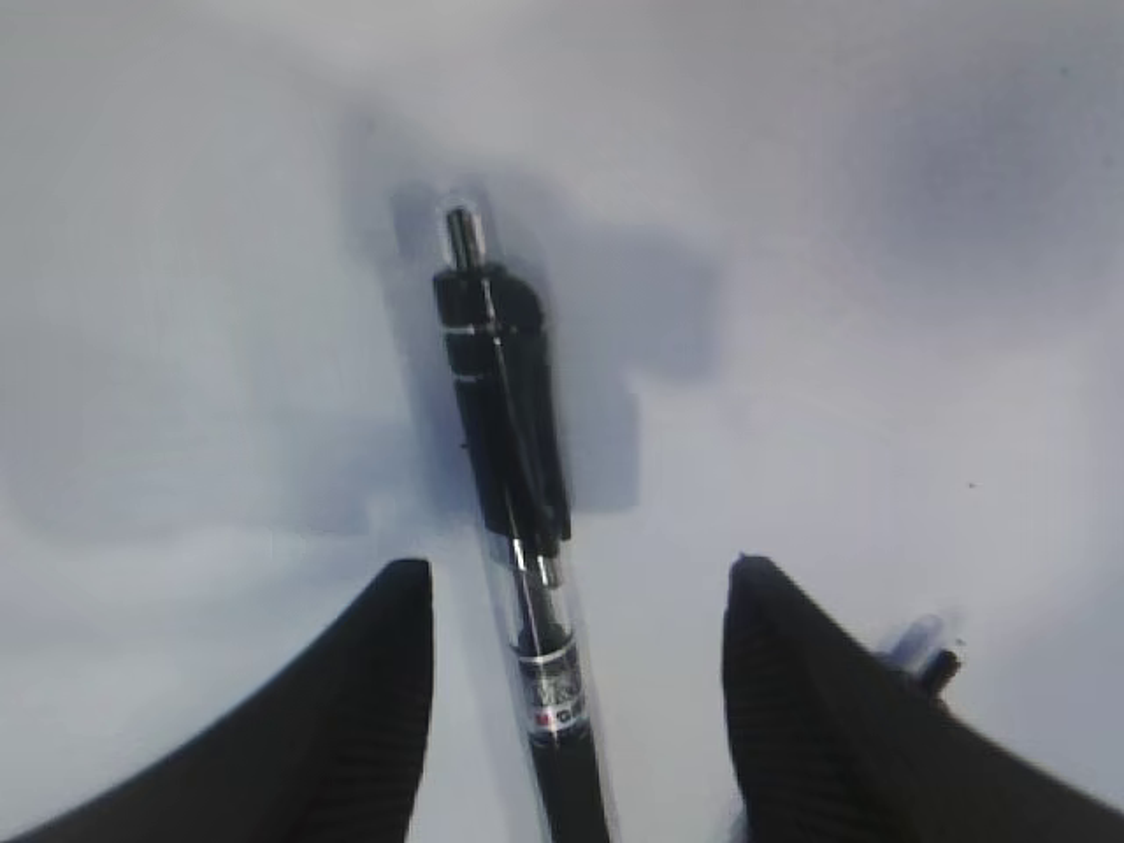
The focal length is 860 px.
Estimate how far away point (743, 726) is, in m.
0.108
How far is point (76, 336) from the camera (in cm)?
13.2
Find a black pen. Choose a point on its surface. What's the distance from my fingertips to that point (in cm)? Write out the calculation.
Where the fingertips would meet: pixel (579, 619), depth ≈ 12.0 cm
Black pen: pixel (489, 308), depth ≈ 12.9 cm
Ahead = object depth - fingertip depth = 12.9 - 12.0 = 0.9 cm
Right of the fingertips ≈ -1.3 cm
Down from the fingertips ≈ -4.4 cm
Total distance = sqrt(ahead^2 + right^2 + down^2) = sqrt(0.9^2 + (-1.3)^2 + (-4.4)^2) = 4.7 cm
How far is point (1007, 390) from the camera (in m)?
0.152
